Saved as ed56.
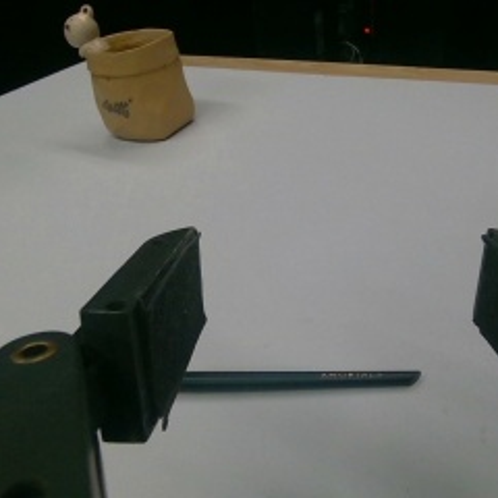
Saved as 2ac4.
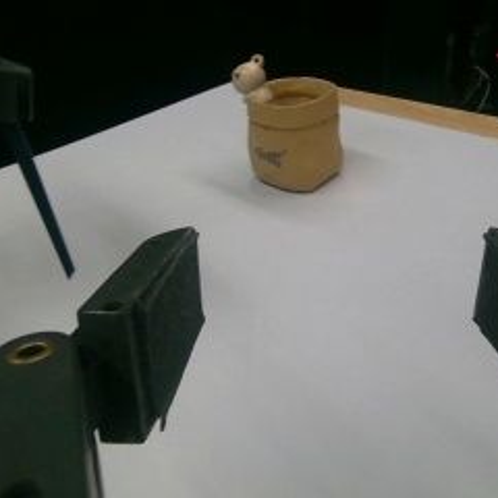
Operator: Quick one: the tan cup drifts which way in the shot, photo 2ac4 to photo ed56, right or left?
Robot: left
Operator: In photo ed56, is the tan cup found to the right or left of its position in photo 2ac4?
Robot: left
